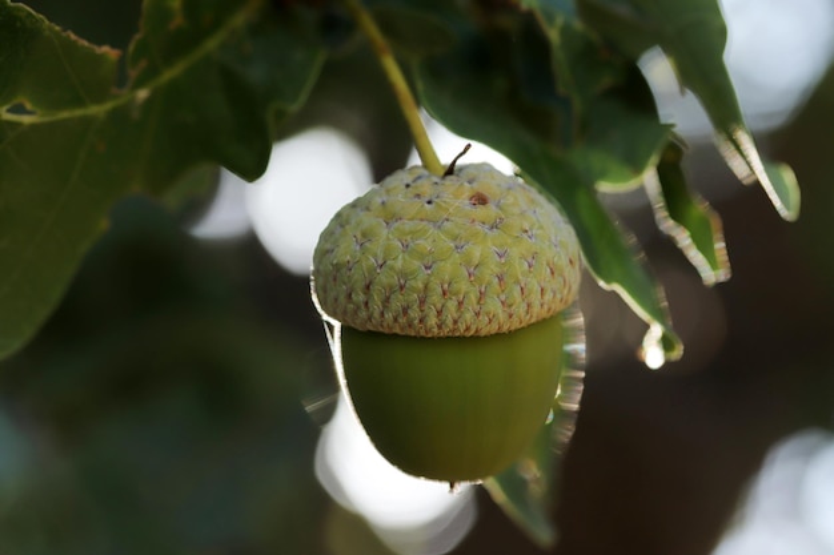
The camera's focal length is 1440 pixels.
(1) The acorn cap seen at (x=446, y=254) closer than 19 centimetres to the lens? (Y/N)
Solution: Y.
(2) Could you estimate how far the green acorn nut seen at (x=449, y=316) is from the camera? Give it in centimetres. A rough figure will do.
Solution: 11 centimetres.
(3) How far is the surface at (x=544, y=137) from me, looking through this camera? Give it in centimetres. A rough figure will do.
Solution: 13 centimetres.
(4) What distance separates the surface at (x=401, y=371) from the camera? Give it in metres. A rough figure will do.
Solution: 0.11 metres.
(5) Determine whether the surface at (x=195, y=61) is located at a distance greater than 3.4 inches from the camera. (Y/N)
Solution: Y.
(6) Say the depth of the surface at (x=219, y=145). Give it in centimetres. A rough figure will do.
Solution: 13 centimetres.
